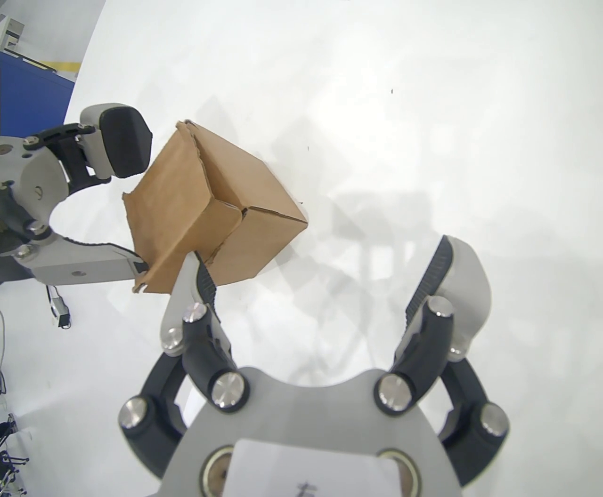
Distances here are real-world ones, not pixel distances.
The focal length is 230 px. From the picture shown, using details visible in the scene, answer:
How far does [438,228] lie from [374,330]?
0.088m

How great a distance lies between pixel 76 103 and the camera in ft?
1.233

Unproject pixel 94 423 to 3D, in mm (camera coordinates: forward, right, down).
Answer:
(332, -373, 321)

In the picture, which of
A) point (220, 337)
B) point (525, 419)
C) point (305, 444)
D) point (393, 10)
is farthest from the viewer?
point (393, 10)

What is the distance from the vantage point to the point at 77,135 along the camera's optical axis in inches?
5.43

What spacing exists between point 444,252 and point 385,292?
8.7 centimetres

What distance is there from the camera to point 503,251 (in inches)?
5.66

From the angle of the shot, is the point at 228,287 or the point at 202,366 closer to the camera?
the point at 202,366

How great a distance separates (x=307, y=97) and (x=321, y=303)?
180 mm

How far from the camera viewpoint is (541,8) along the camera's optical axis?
0.135 meters

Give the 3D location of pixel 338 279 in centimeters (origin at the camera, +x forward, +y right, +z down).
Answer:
(18.3, 2.3, 3.5)

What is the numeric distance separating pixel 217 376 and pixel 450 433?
2.71 inches

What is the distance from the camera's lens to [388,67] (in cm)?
17.3

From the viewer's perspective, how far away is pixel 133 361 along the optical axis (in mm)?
282

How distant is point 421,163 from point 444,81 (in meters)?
0.061

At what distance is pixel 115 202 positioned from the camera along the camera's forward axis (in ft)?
0.993

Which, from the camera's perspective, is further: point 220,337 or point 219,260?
point 219,260

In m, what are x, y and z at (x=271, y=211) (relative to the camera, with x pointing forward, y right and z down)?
(0.144, -0.024, -0.016)

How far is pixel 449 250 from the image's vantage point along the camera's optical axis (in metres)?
0.088

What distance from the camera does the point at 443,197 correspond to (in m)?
0.158

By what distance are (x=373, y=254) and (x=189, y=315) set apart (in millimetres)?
133

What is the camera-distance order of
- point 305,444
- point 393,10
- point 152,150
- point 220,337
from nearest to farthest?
1. point 305,444
2. point 220,337
3. point 393,10
4. point 152,150

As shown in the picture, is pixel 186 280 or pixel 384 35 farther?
pixel 384 35
